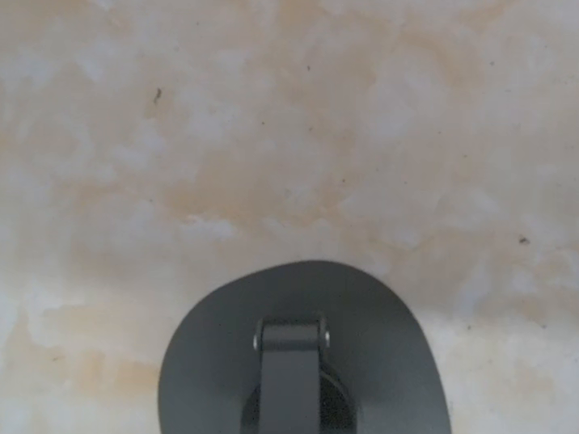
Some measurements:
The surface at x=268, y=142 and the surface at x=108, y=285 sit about 0.06 meters from each other.
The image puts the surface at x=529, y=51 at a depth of 0.15 meters.
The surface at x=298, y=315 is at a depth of 0.16 meters.
